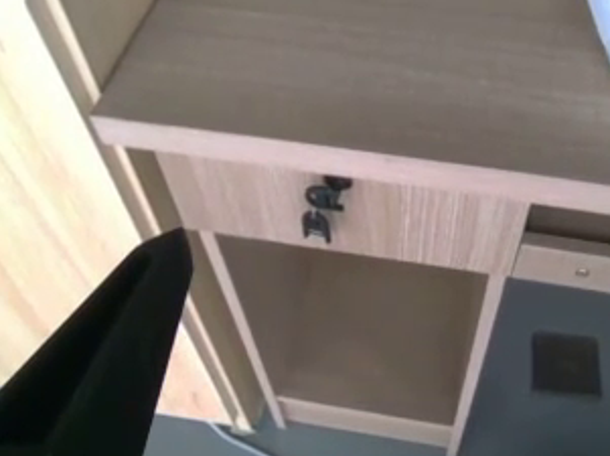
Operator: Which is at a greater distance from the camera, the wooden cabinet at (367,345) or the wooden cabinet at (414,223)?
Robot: The wooden cabinet at (367,345)
